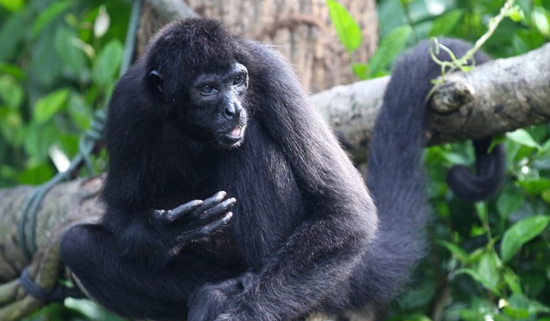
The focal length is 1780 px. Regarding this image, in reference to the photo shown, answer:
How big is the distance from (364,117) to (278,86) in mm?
1655

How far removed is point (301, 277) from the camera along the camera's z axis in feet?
25.7

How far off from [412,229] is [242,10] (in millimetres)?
2329

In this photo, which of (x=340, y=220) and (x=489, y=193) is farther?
(x=489, y=193)

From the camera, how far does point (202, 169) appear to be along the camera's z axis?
29.5ft

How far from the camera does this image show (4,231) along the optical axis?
1156cm

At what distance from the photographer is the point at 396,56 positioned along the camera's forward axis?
1116cm

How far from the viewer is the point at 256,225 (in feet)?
26.2

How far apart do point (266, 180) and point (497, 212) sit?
391 centimetres

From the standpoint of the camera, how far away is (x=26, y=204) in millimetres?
11130

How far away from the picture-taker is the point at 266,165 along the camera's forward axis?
26.8ft

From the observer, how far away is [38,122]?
13.2 m

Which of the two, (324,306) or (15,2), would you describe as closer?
(324,306)

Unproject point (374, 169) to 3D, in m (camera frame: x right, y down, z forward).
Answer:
(0.54, 0.05, 9.69)

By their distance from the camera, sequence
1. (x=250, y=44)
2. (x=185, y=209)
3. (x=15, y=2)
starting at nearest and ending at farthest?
(x=185, y=209) → (x=250, y=44) → (x=15, y=2)

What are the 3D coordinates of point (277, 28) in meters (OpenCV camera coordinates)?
(0.01, -0.83, 11.15)

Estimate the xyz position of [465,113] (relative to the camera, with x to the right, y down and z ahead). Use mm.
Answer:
(998, -246, 9321)

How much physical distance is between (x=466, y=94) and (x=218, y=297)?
193cm

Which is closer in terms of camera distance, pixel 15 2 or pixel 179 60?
pixel 179 60

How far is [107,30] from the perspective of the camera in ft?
51.1

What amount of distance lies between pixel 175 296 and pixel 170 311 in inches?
6.6

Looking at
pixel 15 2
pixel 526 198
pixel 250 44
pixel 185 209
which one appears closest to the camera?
pixel 185 209

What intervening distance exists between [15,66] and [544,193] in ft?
18.3
